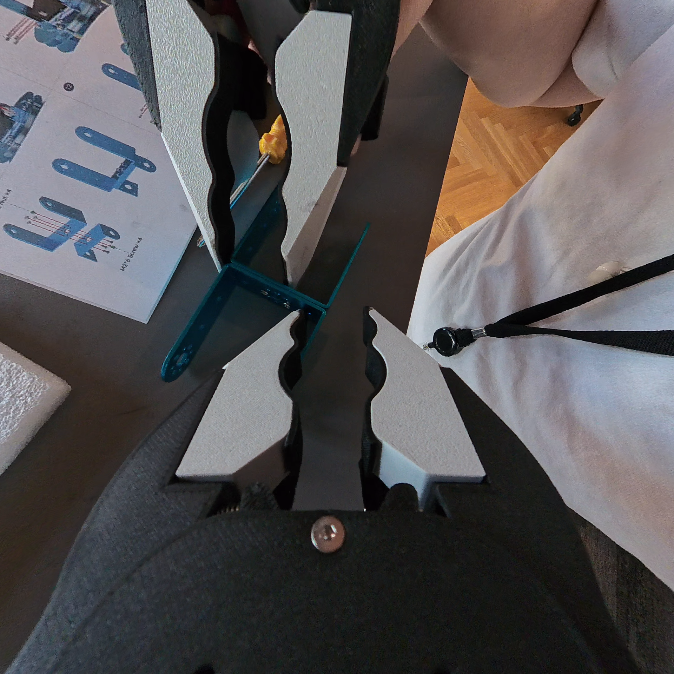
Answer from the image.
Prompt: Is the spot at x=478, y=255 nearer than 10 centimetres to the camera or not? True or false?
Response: False

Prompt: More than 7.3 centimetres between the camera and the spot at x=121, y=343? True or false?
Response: True

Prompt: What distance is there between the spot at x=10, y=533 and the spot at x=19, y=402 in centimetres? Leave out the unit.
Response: 5.8

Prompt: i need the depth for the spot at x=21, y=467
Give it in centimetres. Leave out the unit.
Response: 13.0

